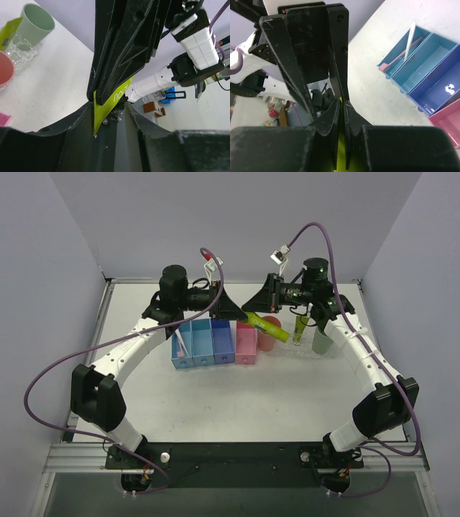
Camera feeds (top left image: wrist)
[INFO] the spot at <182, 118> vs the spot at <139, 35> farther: the spot at <182, 118>
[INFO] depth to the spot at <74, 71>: 597 millimeters
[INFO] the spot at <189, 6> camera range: 207 millimeters
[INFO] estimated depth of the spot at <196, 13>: 219 millimeters
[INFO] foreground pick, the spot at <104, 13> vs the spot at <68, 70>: the spot at <104, 13>
